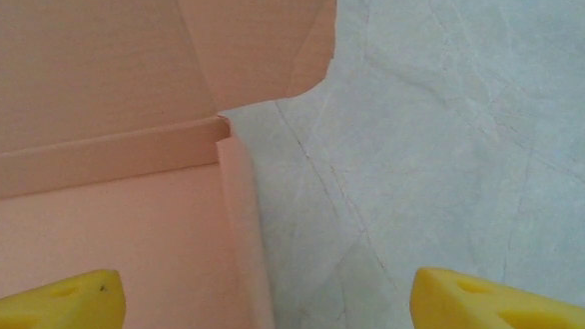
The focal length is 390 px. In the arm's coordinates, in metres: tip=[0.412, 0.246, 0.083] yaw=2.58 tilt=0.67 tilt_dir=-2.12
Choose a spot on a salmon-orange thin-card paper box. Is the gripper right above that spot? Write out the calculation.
Salmon-orange thin-card paper box: at (87, 164)
Where the gripper would land: (268, 265)
Gap right in the picture ~ -0.069 m
Gap up in the picture ~ 0.039 m
Picture right, in the arm's axes = (cos(yaw), sin(yaw)) = (cos(2.58), sin(2.58)) = (-0.846, 0.533)
Picture up, in the arm's axes = (-sin(yaw), cos(yaw)) = (-0.533, -0.846)
Move = gap right * picture right + gap up * picture up = -0.069 * (-0.846, 0.533) + 0.039 * (-0.533, -0.846) = (0.038, -0.070) m
Goal = tip + move = (0.412, 0.246) + (0.038, -0.070) = (0.450, 0.176) m
Length of the move = sqrt(0.038**2 + (-0.070)**2) = 0.080 m
Lined up (within 0.02 m)? 0.080 >= 0.02, so no
